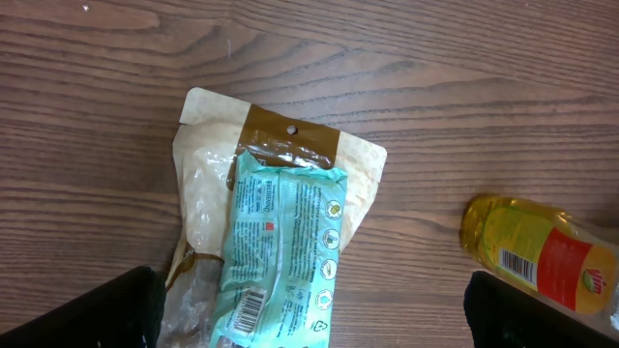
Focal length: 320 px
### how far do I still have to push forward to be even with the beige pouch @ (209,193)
0.109 metres.

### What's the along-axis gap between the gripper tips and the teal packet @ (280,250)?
0.088 metres.

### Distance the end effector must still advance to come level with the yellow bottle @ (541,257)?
0.094 metres.

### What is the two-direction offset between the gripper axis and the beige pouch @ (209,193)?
Left: 0.066 metres, down: 0.030 metres.

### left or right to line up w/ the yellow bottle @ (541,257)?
Right.

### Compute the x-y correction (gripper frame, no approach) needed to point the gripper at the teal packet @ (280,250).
Left: 0.018 metres, down: 0.060 metres.

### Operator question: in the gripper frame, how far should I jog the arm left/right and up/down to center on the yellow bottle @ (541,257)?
Right: 0.157 metres, down: 0.071 metres.

